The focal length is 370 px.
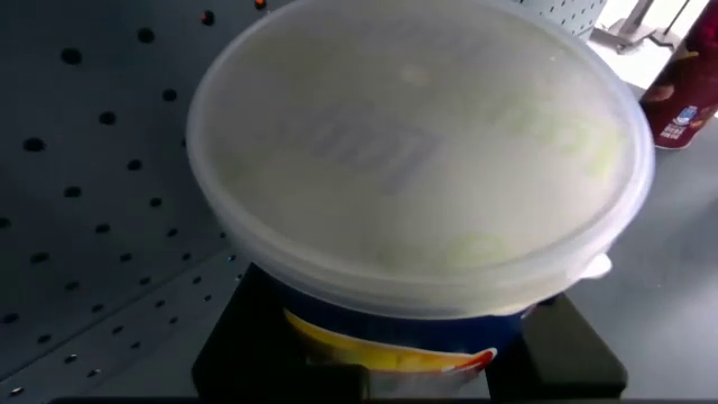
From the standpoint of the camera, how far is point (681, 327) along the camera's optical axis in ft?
0.861

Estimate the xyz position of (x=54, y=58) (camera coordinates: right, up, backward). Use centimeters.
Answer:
(-12.2, 6.0, -14.6)

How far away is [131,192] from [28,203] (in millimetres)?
42

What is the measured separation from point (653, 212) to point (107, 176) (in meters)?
0.436

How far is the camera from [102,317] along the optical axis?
219 mm

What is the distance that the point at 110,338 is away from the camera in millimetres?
229

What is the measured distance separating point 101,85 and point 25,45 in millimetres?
27

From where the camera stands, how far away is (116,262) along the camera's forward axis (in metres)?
0.206

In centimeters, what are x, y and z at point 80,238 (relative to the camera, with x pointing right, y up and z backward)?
(-14.4, -1.5, -18.8)

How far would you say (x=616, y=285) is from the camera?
11.29 inches

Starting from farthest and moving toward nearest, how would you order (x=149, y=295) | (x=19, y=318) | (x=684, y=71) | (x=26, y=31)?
(x=684, y=71)
(x=149, y=295)
(x=19, y=318)
(x=26, y=31)

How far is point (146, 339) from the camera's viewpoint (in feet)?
0.809

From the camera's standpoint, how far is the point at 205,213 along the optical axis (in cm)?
23.3

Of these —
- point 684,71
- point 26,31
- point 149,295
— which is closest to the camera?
point 26,31

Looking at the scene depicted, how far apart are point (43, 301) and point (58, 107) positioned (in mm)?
105

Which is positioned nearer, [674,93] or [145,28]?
[145,28]

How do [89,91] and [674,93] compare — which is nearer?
[89,91]

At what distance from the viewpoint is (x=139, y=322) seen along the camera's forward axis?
0.776 ft

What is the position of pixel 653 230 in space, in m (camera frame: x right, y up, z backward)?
(0.265, -0.019, -0.329)

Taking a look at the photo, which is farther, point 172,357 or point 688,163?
point 688,163

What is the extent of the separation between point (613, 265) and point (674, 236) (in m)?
0.077

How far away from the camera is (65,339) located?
0.694 ft

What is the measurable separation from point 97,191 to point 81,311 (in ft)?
0.253
